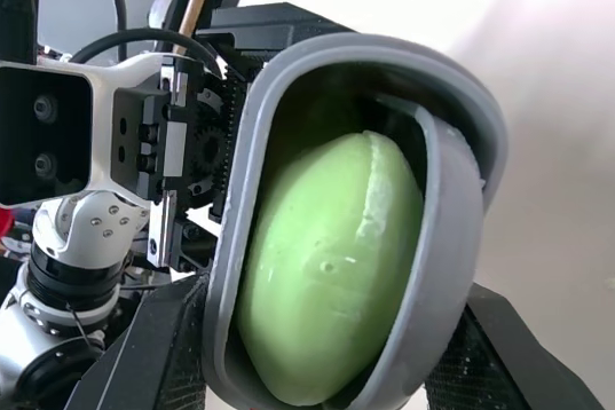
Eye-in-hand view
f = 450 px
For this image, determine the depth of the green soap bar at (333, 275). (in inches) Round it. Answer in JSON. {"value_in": 2}
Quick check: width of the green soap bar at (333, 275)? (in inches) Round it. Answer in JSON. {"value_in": 1}
